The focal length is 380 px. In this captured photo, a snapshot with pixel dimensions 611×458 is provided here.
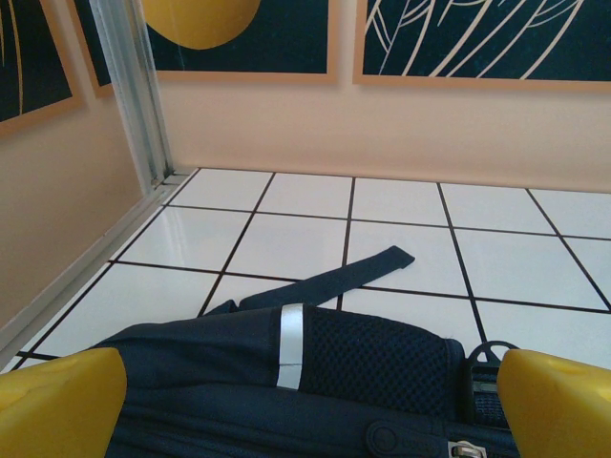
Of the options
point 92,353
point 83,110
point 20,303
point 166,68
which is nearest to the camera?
point 92,353

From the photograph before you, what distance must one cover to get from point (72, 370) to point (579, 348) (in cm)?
29.0

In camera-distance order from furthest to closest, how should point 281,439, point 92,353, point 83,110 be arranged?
point 83,110 → point 281,439 → point 92,353

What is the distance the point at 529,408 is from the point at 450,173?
0.434 m

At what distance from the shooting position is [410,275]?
1.020ft

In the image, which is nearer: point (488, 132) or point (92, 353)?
point (92, 353)

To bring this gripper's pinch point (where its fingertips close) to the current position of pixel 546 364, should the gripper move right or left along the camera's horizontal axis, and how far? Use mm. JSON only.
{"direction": "right", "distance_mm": 50}

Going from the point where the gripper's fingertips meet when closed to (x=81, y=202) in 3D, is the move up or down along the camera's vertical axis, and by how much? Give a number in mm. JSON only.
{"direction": "up", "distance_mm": 64}

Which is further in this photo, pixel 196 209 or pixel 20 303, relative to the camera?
pixel 196 209

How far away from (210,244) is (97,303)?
10.4cm

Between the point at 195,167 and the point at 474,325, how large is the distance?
16.19 inches

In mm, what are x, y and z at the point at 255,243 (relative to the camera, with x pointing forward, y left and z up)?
(350, 45, -12)

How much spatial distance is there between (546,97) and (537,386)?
443 mm

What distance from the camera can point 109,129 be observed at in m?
0.439

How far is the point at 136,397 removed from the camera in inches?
8.09

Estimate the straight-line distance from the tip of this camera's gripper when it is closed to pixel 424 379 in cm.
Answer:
11.0

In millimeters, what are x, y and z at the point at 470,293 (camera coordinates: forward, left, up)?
(292, -129, -48)

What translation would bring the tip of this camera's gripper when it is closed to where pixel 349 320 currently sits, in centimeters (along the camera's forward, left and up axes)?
(9.6, -2.2, -1.1)

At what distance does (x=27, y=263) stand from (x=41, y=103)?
0.489ft

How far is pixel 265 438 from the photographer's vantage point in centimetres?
18.6

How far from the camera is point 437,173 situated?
48.1cm

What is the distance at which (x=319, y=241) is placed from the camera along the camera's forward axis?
1.155 ft

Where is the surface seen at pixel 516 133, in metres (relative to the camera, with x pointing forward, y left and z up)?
(0.441, -0.250, 0.115)

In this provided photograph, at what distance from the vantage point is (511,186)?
476 mm

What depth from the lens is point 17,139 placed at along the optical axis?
32.4cm

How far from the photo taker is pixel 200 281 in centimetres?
30.7

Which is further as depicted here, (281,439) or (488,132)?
(488,132)
